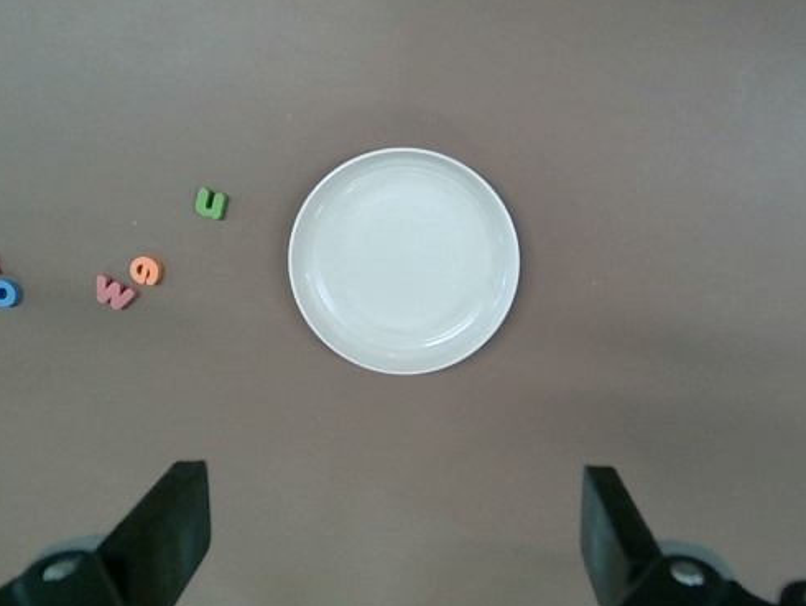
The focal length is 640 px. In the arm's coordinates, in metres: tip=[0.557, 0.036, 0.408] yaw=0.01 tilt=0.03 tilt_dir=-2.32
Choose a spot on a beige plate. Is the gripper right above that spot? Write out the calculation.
Beige plate: at (402, 261)
Where the gripper would land: (435, 253)
Offset right in the picture ≈ -0.030 m
Offset up in the picture ≈ -0.007 m
Picture right, in the arm's axes = (cos(yaw), sin(yaw)) = (cos(0.01), sin(0.01)) = (1.000, 0.010)
Picture up, in the arm's axes = (-sin(yaw), cos(yaw)) = (-0.010, 1.000)
Move = offset right · picture right + offset up · picture up = -0.030 · (1.000, 0.010) + (-0.007) · (-0.010, 1.000) = (-0.030, -0.007) m
New position = tip + move = (0.557, 0.036) + (-0.030, -0.007) = (0.527, 0.029) m
Length of the move = √((-0.030)² + (-0.007)²) = 0.031 m
Lined up (within 0.02 m)? 0.031 ≥ 0.02, so no
